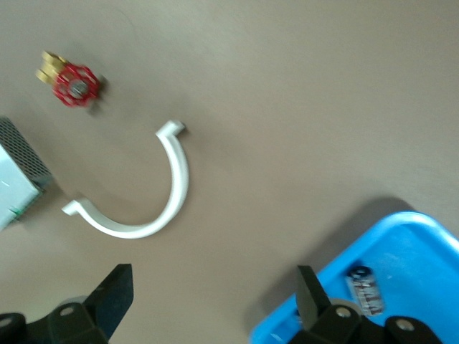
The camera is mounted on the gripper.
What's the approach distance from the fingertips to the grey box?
0.194 metres.
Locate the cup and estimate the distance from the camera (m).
Not visible.
